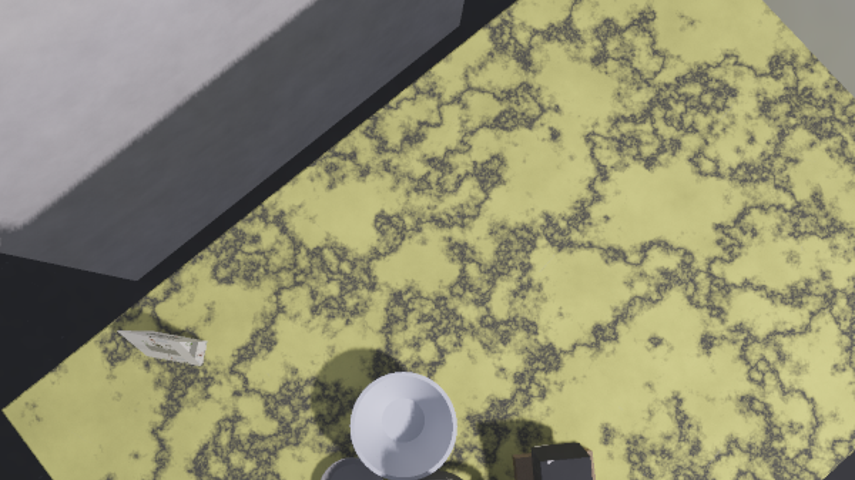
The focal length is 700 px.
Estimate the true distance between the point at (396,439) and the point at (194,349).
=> 8in.
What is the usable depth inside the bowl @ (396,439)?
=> 2in.
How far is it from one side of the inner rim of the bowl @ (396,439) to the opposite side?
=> 4in.
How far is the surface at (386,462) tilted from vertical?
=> 27 deg.
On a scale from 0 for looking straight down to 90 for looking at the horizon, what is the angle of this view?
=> 8 deg.
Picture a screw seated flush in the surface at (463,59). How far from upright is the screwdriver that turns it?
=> 0 deg.
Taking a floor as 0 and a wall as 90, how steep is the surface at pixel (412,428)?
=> 1 deg.
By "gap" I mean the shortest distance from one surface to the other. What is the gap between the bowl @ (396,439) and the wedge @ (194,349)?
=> 6in.
